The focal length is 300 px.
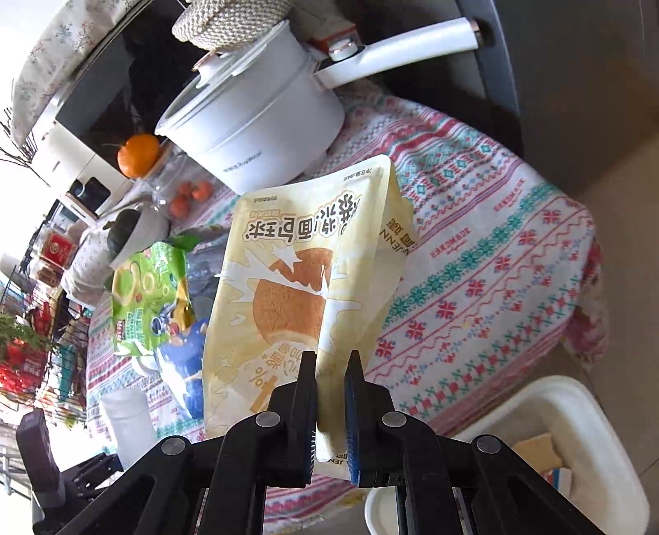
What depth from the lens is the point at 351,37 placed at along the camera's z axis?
1.623ft

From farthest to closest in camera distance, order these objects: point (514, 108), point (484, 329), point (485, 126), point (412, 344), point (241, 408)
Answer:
1. point (485, 126)
2. point (514, 108)
3. point (412, 344)
4. point (484, 329)
5. point (241, 408)

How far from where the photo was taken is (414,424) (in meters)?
0.064

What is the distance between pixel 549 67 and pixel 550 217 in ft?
0.830

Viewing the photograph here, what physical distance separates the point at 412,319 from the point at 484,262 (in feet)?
0.242

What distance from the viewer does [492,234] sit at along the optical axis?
0.752 ft

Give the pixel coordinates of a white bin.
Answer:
[576, 444]

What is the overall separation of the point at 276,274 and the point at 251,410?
0.055 meters

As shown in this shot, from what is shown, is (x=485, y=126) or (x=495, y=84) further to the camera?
(x=485, y=126)

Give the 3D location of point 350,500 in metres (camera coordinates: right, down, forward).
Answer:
(0.021, 0.234, 0.260)

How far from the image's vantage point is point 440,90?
46.2 cm

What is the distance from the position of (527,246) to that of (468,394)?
0.116 m

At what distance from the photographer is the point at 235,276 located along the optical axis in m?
0.126

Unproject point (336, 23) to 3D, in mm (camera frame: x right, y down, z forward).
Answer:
(13, -541, 490)

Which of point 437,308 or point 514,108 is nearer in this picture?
point 437,308

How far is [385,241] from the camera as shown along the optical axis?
99 mm

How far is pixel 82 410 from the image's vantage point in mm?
572

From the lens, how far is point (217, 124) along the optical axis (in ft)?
0.987

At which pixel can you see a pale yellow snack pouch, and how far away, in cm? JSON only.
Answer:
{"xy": [305, 288], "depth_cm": 11.7}
